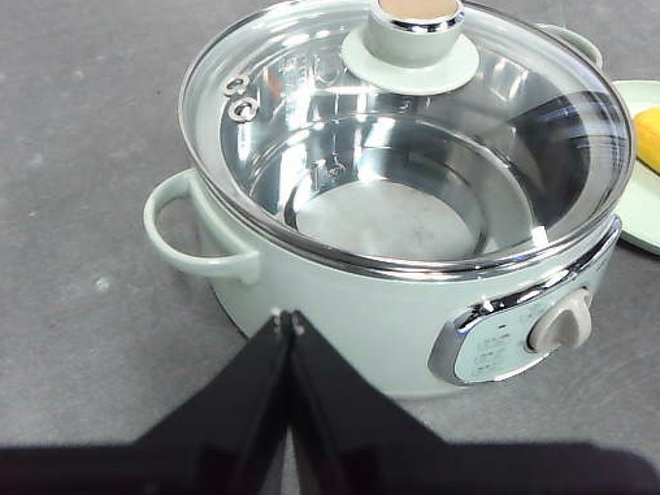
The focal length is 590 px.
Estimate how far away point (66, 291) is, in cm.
41.6
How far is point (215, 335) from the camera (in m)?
0.390
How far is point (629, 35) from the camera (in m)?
0.596
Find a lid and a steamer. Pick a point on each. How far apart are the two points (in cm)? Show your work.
Lid: pixel (408, 147), depth ≈ 40.9 cm
Steamer: pixel (382, 329), depth ≈ 28.0 cm
Difference across the image ≈ 10.8 cm
Depth difference = 40.9 - 28.0 = 12.9 cm
Total distance = sqrt(difference across the image^2 + depth difference^2) = sqrt(10.8^2 + 12.9^2) = 16.8 cm
